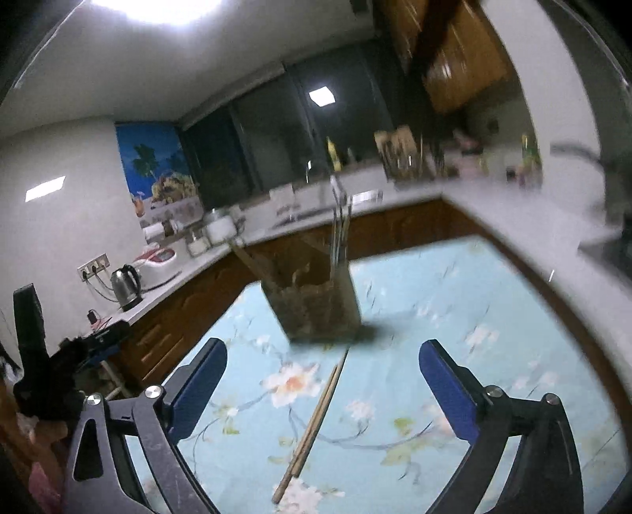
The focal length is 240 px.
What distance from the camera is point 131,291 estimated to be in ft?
3.355

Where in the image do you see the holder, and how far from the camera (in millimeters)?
(316, 312), 412 millimeters

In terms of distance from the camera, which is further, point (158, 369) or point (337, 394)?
point (158, 369)

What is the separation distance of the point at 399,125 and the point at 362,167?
49.9 centimetres

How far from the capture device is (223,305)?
1507 millimetres

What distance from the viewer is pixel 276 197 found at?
6.597 feet

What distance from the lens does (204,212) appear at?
2375mm

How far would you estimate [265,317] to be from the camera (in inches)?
23.70

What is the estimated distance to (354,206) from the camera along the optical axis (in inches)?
58.74

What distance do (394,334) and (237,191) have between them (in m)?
2.289

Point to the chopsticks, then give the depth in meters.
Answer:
(312, 426), 0.269 meters

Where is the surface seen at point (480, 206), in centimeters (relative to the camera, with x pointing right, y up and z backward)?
(56.5, 22.8, -70.1)

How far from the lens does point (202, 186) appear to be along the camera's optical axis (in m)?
2.309

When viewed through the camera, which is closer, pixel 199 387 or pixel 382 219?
pixel 199 387

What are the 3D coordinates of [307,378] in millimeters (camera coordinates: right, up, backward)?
(-21, -172, -360)

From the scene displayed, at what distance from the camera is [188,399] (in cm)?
7.1

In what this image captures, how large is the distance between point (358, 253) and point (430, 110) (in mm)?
1372

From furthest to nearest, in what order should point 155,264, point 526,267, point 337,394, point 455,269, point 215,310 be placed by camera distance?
point 215,310 → point 155,264 → point 455,269 → point 526,267 → point 337,394

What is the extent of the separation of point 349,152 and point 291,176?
58.5 cm
